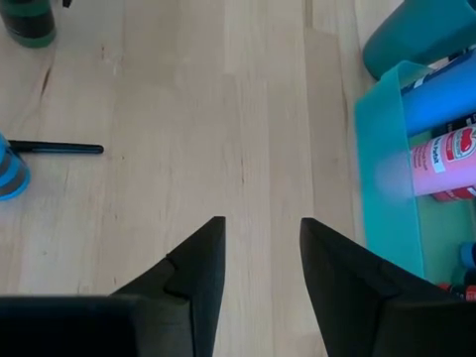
**After a pan to centre the green bottle seen at (x=27, y=14) that goes twice as far as needed, on which side of centre does the green bottle seen at (x=27, y=14) end up, right or left?**
Right.

**Which way should the gripper drift, left or right, to bump into the green bottle seen at (x=27, y=14)?**
Left.

